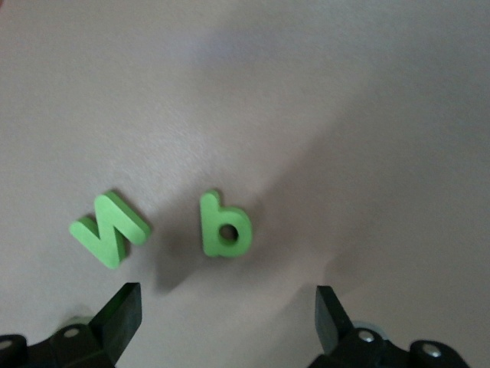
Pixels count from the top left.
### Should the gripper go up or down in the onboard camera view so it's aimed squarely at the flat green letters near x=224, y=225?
up

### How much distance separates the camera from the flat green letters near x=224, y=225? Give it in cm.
15.3 centimeters

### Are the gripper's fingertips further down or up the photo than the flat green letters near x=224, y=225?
down

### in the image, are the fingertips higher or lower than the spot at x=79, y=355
higher

